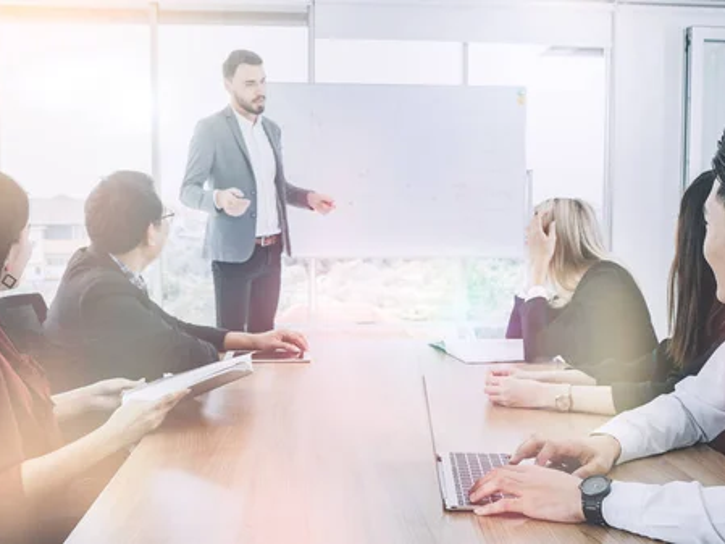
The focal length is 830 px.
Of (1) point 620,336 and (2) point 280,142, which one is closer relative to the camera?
(1) point 620,336

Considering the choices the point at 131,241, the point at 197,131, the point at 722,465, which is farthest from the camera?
the point at 197,131

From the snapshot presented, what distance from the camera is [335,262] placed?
4888 mm

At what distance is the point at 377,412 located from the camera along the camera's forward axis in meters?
1.92

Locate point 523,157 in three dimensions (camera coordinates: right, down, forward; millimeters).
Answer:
(955, -677, 4844)

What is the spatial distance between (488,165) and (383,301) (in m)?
1.03

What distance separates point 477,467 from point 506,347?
1.27m

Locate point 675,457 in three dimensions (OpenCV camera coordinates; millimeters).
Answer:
(588, 349, 1525)

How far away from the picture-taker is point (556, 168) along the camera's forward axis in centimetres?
500

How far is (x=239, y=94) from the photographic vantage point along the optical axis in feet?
15.5

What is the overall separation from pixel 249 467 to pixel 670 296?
1.12m

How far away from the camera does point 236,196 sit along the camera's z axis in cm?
463

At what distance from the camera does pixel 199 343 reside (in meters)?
2.51

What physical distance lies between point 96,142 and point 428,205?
2.05 m

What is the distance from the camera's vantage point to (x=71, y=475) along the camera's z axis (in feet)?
5.35

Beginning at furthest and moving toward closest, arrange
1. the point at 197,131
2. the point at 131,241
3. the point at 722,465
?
the point at 197,131, the point at 131,241, the point at 722,465

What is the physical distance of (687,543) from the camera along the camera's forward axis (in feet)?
3.69

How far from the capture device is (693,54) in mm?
4813

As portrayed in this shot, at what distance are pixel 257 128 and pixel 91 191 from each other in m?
2.20

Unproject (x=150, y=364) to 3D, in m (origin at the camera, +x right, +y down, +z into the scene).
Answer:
(-0.62, 0.27, 2.47)

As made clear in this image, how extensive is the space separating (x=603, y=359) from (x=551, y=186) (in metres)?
2.47

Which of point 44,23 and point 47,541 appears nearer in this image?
point 47,541

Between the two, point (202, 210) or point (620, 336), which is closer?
point (620, 336)
